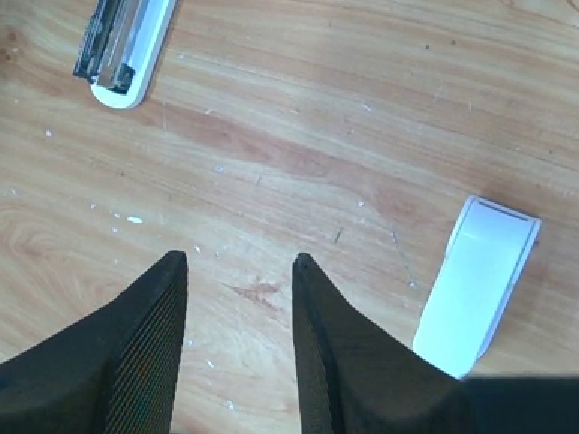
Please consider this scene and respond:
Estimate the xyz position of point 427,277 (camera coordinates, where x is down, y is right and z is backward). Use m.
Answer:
(0.025, 0.056, -0.269)

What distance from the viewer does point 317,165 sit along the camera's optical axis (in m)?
0.282

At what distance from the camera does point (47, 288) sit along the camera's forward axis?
0.344 metres

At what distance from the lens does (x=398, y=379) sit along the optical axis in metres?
0.080

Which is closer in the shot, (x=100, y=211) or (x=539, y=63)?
(x=539, y=63)

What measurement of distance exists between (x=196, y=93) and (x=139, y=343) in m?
0.222

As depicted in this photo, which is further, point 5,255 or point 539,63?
point 5,255

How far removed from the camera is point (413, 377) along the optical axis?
80mm

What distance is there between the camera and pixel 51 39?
1.086 feet

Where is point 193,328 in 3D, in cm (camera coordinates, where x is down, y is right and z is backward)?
(5.3, -4.6, -31.2)

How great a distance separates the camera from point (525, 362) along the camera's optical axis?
0.845ft

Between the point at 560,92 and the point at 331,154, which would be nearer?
the point at 560,92

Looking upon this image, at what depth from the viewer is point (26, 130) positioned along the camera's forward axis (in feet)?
1.121

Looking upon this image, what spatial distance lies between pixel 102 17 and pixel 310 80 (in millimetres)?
100

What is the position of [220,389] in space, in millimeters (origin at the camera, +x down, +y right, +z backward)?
(82, -33, -309)

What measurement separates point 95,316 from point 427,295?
191mm

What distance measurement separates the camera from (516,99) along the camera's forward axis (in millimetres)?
250

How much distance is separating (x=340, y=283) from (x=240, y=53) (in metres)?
0.113

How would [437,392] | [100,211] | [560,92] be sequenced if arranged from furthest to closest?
[100,211] > [560,92] > [437,392]

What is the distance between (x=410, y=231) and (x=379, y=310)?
3.7cm

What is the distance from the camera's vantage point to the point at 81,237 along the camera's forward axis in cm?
33.3

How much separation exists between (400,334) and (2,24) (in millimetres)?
265

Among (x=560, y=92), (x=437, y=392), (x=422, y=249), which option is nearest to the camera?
(x=437, y=392)
